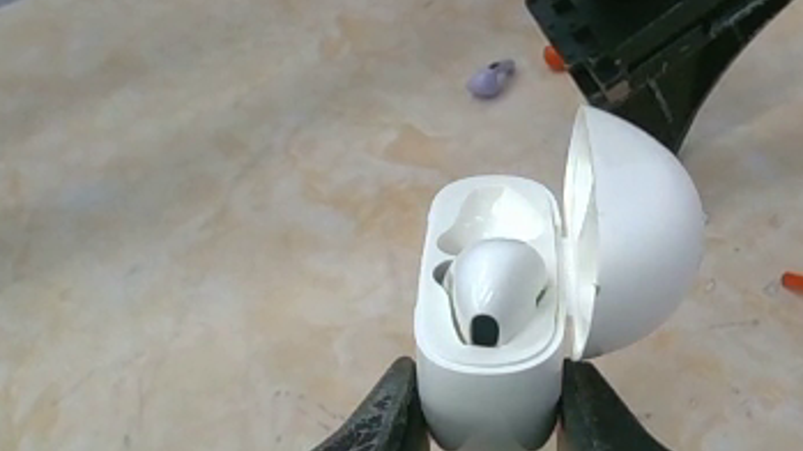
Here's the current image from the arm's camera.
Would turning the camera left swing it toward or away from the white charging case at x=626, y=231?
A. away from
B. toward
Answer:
A
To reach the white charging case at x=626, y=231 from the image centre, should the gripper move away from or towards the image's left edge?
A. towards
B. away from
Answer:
B
